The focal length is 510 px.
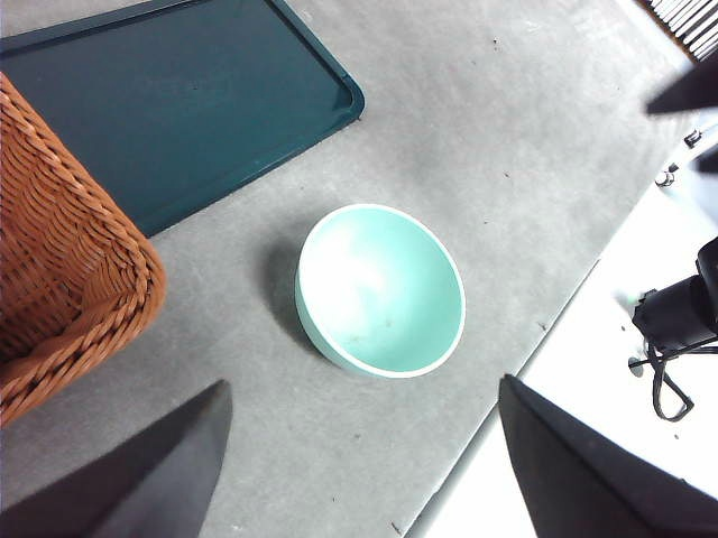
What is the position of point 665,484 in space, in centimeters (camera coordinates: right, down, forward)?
(4.4, 3.2, 7.6)

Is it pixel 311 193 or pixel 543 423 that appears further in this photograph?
pixel 311 193

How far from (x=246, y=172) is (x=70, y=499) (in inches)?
12.78

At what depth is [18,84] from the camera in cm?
32.9

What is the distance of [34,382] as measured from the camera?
0.217 metres

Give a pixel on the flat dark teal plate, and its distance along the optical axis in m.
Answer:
(169,101), 0.375 m

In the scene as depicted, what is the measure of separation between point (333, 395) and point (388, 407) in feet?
0.138

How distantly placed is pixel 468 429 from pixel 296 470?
135 millimetres

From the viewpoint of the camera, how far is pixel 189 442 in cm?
9.7

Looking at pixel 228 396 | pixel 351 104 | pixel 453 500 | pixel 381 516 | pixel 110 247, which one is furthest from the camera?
pixel 351 104

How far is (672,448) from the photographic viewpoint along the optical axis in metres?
0.464

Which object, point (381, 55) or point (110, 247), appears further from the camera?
point (381, 55)

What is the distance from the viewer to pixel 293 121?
1.378 feet

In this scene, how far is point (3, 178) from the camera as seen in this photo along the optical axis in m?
0.277

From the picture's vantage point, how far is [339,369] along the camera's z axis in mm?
352

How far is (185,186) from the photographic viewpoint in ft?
1.157

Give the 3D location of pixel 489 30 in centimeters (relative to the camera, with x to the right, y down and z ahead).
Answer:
(14.8, -29.0, 62.0)

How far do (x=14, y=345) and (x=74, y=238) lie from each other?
6.3 centimetres
